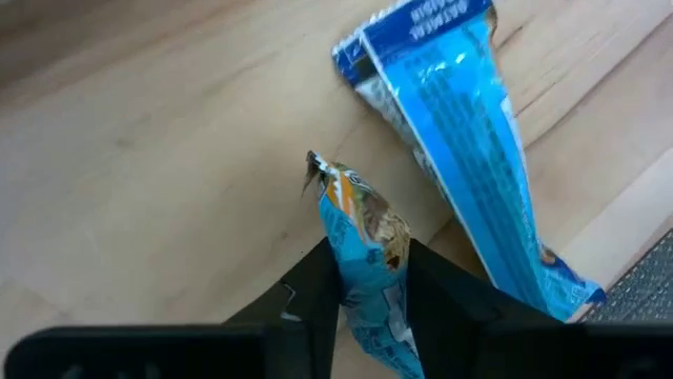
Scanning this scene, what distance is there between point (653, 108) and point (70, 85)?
20.9cm

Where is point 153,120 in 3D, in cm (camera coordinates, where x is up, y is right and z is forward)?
(1.8, -4.7, 8.5)

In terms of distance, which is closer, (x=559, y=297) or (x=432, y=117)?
(x=432, y=117)

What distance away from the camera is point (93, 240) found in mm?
87

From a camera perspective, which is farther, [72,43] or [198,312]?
[198,312]

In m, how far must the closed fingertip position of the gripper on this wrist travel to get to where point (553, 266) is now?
0.066

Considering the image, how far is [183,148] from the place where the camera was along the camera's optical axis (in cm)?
8.9

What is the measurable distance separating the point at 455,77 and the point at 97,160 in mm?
92

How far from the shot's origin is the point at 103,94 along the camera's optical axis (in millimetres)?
80

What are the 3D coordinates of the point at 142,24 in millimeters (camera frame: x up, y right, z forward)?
(40, -46, 79)

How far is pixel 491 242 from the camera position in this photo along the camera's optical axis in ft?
0.334

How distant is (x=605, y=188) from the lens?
14.8cm

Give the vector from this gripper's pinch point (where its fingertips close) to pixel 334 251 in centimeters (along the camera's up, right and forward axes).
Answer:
(0.4, -1.1, -2.1)

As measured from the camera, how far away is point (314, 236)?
0.108 m

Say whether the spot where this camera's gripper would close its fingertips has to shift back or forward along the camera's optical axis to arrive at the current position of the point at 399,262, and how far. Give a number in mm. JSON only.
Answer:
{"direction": "back", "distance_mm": 21}

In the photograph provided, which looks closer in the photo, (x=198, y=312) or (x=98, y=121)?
(x=98, y=121)

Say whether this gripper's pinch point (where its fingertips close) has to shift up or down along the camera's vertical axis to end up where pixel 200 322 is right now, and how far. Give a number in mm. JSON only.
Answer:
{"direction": "down", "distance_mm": 20}

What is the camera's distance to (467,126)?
0.289ft

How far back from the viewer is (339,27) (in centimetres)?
9.4

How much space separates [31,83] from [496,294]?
111 millimetres

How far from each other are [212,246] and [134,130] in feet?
0.122

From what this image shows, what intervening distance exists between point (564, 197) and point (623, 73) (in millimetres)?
54

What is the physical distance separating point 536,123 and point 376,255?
0.286ft

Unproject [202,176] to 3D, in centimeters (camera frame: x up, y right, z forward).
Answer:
(0.4, -3.7, 9.2)

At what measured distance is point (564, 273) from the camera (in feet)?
0.390
